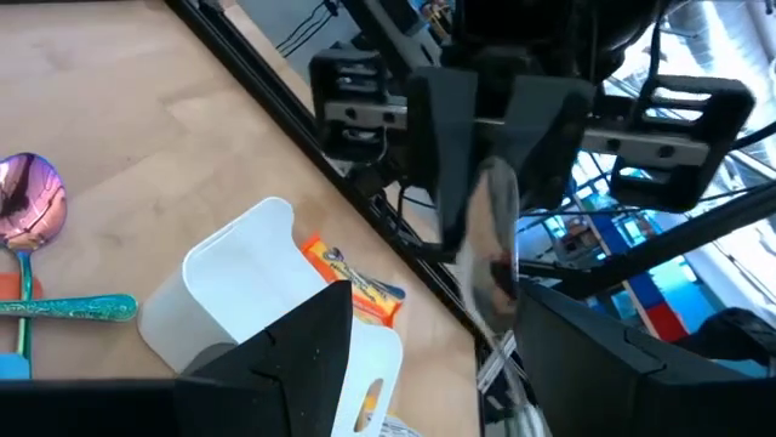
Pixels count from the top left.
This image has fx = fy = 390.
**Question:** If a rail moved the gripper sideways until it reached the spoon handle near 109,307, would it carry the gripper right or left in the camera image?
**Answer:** Left.

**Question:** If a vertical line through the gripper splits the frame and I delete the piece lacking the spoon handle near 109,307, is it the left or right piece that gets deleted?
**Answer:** Right.

